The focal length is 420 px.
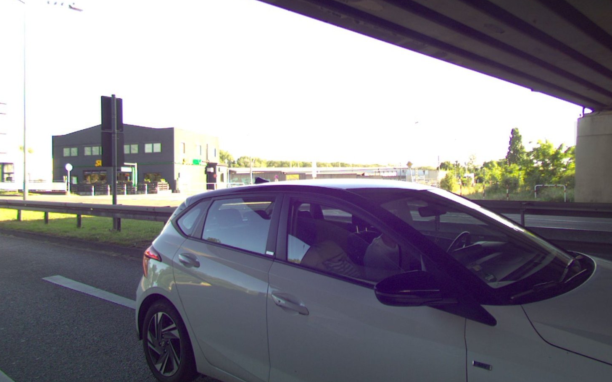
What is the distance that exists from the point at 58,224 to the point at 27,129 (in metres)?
8.47

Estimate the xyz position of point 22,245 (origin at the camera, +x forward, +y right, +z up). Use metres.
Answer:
(9.92, -6.65, -1.24)

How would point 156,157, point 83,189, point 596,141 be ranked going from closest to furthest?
point 596,141 < point 156,157 < point 83,189

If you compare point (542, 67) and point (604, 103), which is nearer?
point (542, 67)

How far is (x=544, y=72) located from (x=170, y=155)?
135 ft

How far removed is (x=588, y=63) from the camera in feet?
48.2

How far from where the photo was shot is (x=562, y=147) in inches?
1902

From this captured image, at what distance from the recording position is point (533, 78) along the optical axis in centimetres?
1635

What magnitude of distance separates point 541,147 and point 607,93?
32.6 meters

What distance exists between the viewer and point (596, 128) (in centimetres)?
2092

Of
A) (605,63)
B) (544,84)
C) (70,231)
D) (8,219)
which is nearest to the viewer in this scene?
(70,231)

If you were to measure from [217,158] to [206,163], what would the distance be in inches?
116

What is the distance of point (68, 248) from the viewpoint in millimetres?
9454

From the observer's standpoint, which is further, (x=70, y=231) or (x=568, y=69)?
(x=568, y=69)

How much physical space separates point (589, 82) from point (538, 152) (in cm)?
3498

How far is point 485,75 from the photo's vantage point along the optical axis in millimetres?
14449

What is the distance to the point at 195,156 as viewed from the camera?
51895 millimetres

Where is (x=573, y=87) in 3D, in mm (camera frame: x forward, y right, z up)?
(16635, 10727, 4057)

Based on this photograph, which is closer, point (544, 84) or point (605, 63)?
point (605, 63)

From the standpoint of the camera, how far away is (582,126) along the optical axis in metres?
21.4

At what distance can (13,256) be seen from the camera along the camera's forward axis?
849 cm

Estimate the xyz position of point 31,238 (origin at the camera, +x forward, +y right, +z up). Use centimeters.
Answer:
(1085, -705, -118)

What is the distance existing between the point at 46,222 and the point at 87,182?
48.9 m
